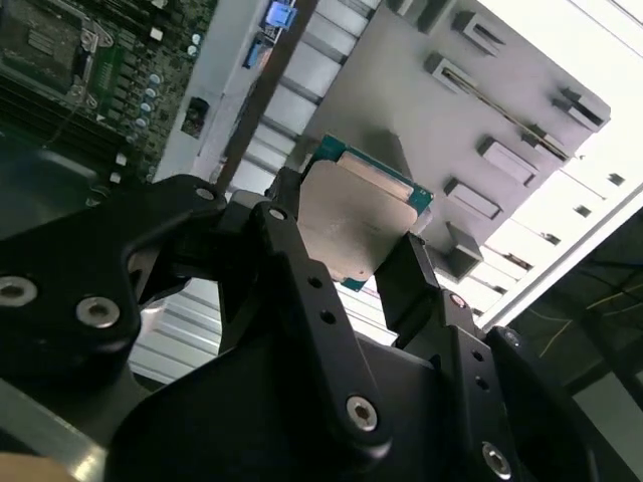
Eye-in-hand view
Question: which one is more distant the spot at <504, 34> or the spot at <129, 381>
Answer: The spot at <504, 34>.

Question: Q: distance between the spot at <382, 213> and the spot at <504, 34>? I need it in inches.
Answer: 9.6 in.

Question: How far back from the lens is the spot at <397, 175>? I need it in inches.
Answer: 5.4 in.

